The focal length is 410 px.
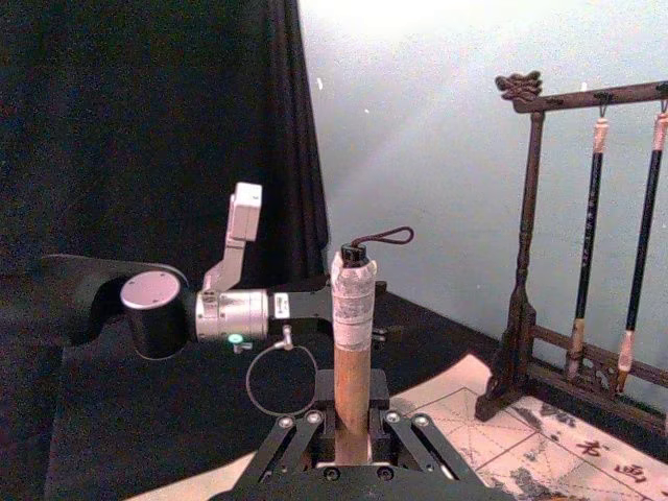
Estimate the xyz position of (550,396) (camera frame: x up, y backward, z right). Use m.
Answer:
(-0.177, -0.495, 0.266)

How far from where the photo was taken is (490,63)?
578 millimetres

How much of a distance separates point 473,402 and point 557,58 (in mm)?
431

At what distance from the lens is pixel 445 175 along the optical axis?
691 mm

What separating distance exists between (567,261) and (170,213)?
2.553 feet

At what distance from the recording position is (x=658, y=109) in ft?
1.379

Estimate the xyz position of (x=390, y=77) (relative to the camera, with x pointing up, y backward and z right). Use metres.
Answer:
(0.321, -0.760, 0.110)

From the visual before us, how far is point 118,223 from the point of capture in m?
0.868

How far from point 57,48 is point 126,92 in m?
0.131

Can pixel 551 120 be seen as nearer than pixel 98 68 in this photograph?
Yes

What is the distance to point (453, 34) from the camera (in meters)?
0.622

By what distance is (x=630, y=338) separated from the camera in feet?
1.167

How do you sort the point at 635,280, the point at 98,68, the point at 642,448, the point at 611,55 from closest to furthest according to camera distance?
the point at 635,280 → the point at 642,448 → the point at 611,55 → the point at 98,68

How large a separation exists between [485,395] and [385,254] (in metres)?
0.447

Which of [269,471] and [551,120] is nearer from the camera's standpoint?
[269,471]

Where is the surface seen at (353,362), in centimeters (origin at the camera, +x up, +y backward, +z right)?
(-3.6, -13.2, 0.7)

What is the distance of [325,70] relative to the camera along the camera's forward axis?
949 mm

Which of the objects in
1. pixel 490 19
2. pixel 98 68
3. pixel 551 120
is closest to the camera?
pixel 551 120

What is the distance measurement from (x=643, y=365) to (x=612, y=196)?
0.204 m

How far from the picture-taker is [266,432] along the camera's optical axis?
468 millimetres

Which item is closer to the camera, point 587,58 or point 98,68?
point 587,58

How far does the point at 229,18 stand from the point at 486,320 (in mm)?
846

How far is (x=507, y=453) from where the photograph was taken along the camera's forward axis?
1.351 ft
